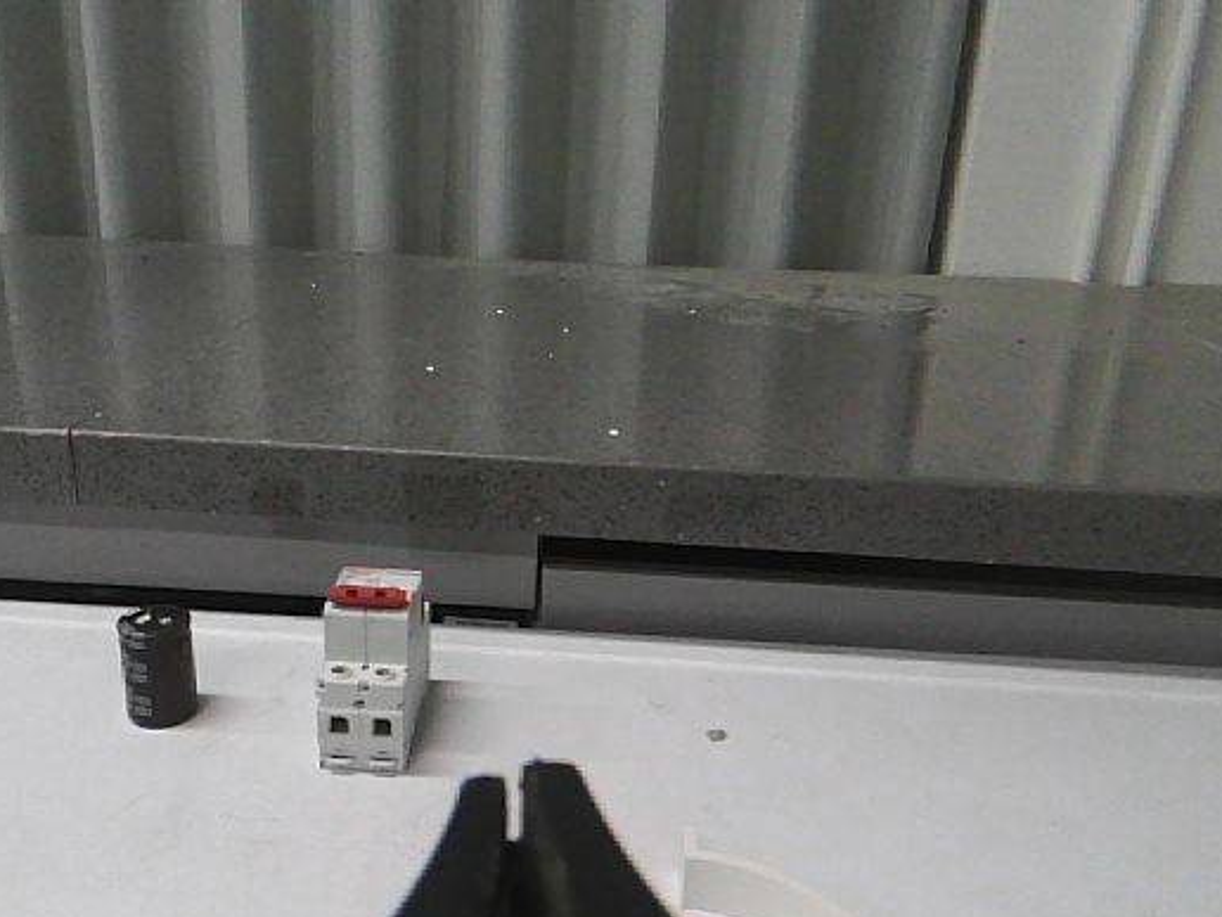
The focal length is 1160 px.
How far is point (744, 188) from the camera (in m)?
1.02
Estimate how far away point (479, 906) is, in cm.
8.6
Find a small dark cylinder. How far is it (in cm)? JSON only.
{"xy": [152, 633], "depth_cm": 48.8}
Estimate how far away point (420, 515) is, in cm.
56.7
